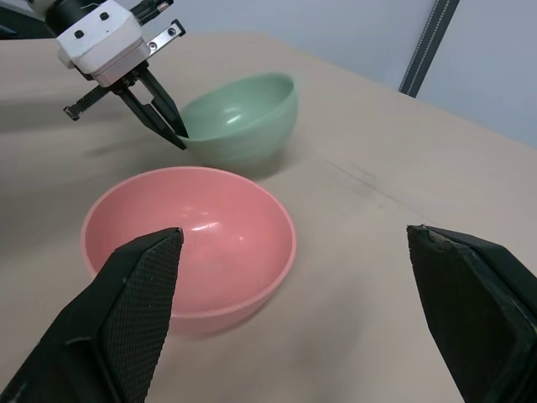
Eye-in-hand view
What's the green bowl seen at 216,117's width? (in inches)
4.6
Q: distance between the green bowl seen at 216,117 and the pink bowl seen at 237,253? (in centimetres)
18.3
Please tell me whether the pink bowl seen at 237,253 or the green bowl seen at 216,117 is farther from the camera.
green bowl
